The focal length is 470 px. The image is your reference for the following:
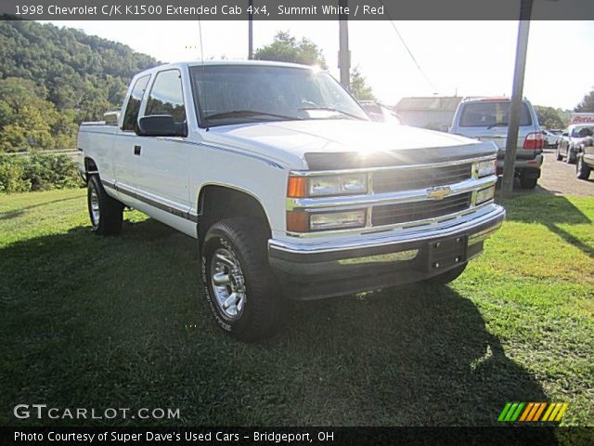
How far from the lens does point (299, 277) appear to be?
2.65 meters

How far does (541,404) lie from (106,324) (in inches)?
114

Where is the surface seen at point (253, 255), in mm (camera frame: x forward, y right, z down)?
(2912, -268, 205)

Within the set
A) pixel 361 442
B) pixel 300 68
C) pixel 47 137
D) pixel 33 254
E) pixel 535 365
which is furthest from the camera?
pixel 47 137

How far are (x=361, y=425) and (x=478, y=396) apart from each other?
2.33 feet

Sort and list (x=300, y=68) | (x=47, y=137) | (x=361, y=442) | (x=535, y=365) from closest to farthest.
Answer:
(x=361, y=442) → (x=535, y=365) → (x=300, y=68) → (x=47, y=137)

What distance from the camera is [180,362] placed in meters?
2.95

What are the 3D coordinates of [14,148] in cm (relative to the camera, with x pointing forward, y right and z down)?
(5162, -3112, -823)

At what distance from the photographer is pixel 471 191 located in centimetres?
328

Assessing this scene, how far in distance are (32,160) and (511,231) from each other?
82.1 feet

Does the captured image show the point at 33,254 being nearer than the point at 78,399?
No

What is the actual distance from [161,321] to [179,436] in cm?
130

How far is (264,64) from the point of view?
423 cm

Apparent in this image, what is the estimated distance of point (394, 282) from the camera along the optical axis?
9.43 feet

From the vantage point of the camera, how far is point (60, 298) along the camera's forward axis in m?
3.99

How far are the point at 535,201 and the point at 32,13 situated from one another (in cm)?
1133

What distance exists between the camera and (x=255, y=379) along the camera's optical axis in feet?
9.05

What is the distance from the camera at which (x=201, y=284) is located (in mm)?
4258

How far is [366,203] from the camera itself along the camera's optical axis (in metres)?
2.69

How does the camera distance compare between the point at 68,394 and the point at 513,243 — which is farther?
the point at 513,243

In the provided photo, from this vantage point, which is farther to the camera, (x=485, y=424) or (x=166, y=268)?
(x=166, y=268)

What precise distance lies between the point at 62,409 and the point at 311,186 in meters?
1.80

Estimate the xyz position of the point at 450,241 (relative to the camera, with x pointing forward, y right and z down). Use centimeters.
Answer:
(299, 98, 12)
